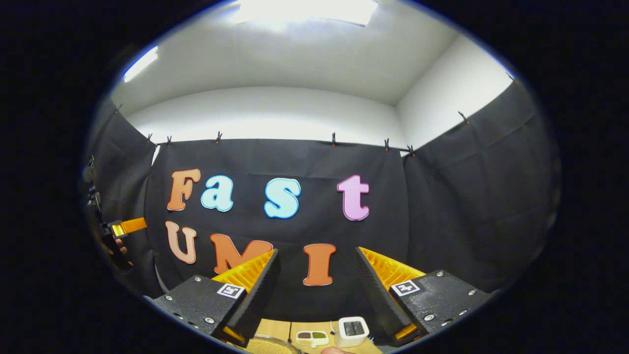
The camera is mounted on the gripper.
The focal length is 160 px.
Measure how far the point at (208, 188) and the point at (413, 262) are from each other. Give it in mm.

1339 mm.

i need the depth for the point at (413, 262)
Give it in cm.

73.7 cm.

